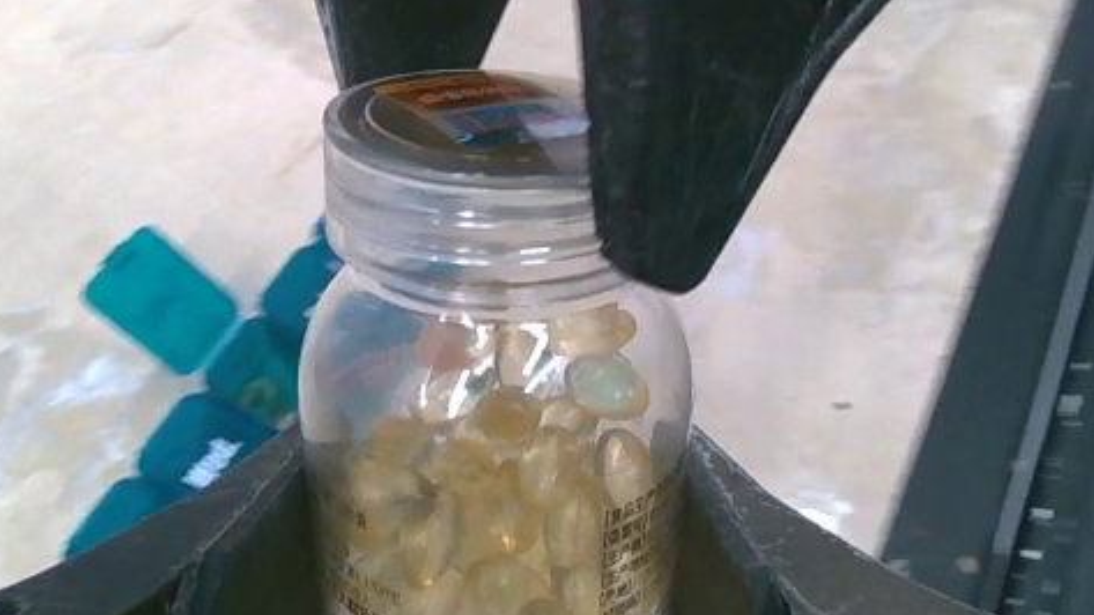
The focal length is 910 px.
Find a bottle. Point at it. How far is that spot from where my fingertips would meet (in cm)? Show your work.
Where the fingertips would meet: pixel (503, 447), depth ~ 14.8 cm
Bottle: pixel (496, 389), depth ~ 9.8 cm
Ahead = object depth - fingertip depth = 9.8 - 14.8 = -5.0 cm
Right of the fingertips ~ 0.2 cm
Down from the fingertips ~ -1.5 cm
Total distance = sqrt(ahead**2 + right**2 + down**2) = sqrt((-5.0)**2 + 0.2**2 + (-1.5)**2) = 5.2 cm
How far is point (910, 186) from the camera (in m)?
0.342
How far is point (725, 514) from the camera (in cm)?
10.3
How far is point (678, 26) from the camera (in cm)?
7.4
